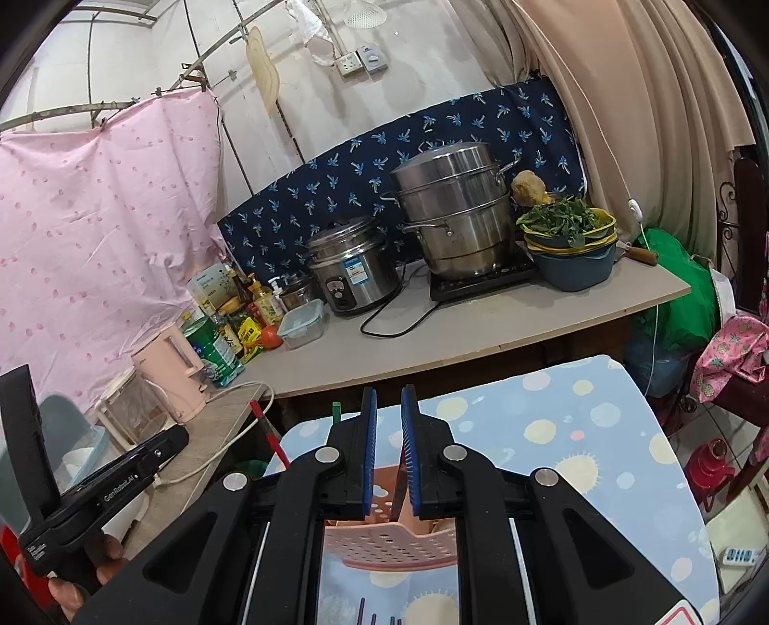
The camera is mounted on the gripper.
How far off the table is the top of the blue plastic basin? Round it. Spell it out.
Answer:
four inches
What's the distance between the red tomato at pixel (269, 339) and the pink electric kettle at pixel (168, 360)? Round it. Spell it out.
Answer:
fourteen inches
